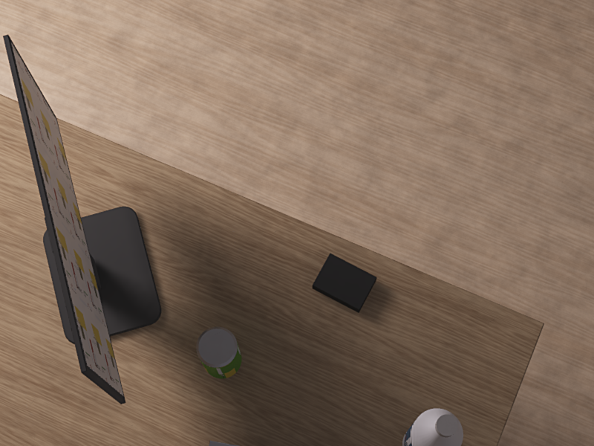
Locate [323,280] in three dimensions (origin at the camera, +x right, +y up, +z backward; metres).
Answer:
(0.045, -0.098, -1.859)

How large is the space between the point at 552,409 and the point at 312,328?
0.836 meters

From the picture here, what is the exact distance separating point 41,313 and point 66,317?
0.049m

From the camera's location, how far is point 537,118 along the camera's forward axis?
2649mm

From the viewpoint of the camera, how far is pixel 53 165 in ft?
5.352

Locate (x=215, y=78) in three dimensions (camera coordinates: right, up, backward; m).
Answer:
(-0.201, 0.358, -2.690)

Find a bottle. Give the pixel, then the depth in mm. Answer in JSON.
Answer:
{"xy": [434, 430], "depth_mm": 1540}

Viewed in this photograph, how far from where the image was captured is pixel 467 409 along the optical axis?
181.8 cm

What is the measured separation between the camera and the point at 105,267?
6.187ft

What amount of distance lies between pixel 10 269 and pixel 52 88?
0.897 meters

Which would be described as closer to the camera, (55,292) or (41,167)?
(41,167)

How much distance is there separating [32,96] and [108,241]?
37.1cm

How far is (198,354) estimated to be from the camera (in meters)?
1.729

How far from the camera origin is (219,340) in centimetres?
173.3

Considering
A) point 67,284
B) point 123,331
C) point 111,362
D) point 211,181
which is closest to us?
point 67,284

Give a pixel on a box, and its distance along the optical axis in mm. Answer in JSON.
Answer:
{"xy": [344, 282], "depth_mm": 1857}

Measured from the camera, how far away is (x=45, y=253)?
6.251 feet

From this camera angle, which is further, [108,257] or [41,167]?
[108,257]

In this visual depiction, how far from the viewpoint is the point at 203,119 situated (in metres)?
2.658
